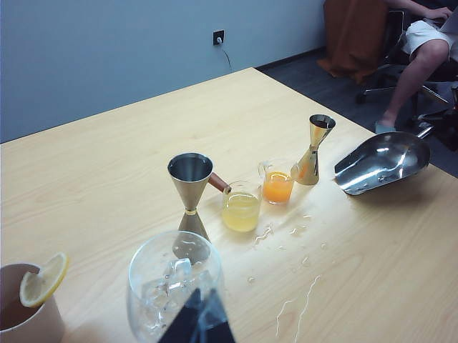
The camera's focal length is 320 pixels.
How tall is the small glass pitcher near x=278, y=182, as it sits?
1.9 inches
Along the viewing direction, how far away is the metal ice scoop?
24.5 inches
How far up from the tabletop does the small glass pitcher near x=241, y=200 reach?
1.6 inches
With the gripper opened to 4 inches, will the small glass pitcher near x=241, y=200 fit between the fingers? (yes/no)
yes
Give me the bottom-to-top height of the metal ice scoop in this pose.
2.8 inches
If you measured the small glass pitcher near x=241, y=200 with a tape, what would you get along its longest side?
3.2 inches
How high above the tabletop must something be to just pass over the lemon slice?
4.1 inches
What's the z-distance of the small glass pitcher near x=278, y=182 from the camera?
21.2 inches
